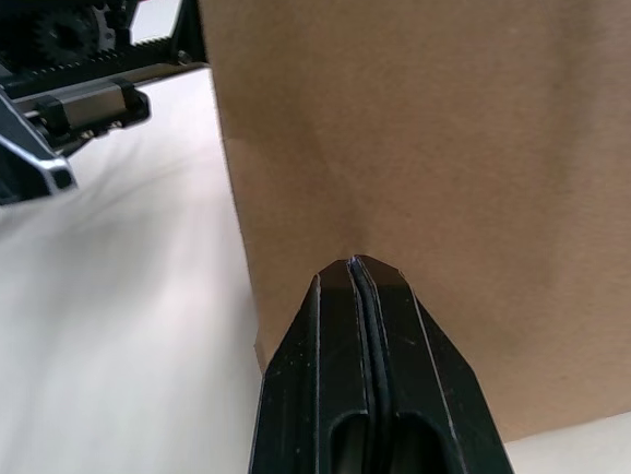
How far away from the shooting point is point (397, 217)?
94mm

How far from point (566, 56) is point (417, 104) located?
1.14 inches

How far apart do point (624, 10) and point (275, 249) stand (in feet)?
0.267

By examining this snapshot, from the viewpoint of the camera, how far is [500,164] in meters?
0.087

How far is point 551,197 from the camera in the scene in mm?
89

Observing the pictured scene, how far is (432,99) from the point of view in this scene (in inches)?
3.20

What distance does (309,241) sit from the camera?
97 millimetres

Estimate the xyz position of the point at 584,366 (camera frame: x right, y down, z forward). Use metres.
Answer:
(0.073, 0.035, 0.115)

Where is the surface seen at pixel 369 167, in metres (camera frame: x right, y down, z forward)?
(0.011, -0.014, 0.088)

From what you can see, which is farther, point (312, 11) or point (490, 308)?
point (490, 308)

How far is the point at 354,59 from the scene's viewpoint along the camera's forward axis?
0.078 meters

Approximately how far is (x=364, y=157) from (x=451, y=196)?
21mm

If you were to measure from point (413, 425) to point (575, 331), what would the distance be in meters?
0.073

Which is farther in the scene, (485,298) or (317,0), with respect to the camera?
(485,298)

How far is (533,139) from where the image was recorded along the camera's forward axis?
3.33 inches

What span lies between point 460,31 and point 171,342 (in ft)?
0.554

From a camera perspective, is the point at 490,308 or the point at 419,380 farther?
the point at 490,308

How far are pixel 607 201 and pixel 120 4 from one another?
177 millimetres

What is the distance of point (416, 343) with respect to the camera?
2.60 inches

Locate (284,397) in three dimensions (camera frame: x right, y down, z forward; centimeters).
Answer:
(-0.4, 2.2, 6.0)

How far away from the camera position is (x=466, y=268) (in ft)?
0.322
